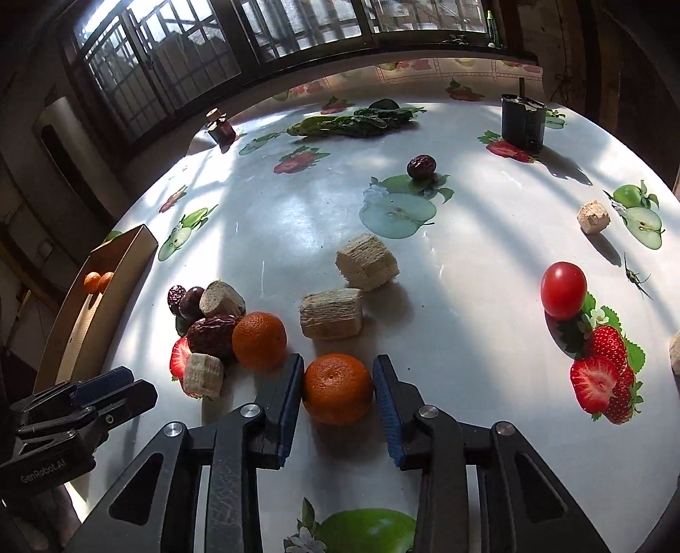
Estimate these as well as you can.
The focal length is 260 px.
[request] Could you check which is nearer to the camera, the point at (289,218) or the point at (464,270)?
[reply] The point at (464,270) is nearer the lens.
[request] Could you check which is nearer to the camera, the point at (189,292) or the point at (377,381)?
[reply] The point at (377,381) is nearer the lens.
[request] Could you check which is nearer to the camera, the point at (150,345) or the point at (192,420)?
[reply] The point at (192,420) is nearer the lens.
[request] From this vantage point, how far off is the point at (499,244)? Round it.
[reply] 0.15 m, roughly.
